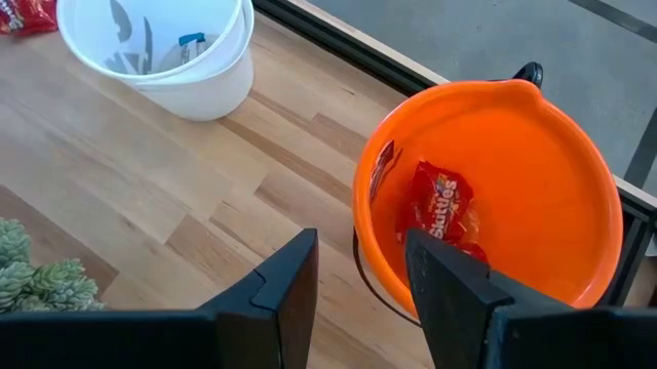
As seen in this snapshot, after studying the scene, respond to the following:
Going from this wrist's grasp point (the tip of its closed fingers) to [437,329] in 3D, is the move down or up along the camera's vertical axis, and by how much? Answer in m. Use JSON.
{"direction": "down", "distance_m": 0.017}

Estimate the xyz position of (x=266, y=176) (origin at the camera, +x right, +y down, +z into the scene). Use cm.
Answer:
(-7.3, -0.8, 34.9)

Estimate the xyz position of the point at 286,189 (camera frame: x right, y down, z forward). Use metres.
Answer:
(-0.051, 0.005, 0.347)

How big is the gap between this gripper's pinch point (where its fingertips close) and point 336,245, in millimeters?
228

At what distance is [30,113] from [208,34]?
0.707 feet

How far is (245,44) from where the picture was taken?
0.944 ft

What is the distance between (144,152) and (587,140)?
397mm

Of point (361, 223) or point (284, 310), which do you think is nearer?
point (284, 310)

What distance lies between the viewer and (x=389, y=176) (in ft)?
1.02

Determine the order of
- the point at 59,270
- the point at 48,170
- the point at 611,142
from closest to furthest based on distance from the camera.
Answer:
the point at 59,270 → the point at 48,170 → the point at 611,142

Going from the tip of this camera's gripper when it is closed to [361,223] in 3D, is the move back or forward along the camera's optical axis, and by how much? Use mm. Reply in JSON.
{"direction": "forward", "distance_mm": 95}

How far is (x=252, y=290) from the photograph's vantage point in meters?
0.06

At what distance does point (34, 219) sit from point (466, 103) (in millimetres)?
423

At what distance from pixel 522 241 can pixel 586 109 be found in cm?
139.1

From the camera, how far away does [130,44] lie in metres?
0.33

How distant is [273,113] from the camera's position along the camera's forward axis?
1.205 feet

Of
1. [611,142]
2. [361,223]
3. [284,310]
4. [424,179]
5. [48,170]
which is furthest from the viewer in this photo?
[611,142]

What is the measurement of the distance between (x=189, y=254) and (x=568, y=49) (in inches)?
65.93

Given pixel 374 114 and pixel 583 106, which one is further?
pixel 583 106

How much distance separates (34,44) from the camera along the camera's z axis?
385mm

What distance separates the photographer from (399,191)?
33.0cm

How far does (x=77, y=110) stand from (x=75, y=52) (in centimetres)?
14.8

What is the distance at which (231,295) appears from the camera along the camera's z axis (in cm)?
6.3

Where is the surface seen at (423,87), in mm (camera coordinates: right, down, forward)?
(95, -106, 361)

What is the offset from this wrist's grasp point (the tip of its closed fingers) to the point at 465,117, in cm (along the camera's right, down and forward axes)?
(8.6, -6.9, 13.9)

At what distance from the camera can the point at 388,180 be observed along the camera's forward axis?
1.031 feet

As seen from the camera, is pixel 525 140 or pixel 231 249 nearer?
pixel 525 140
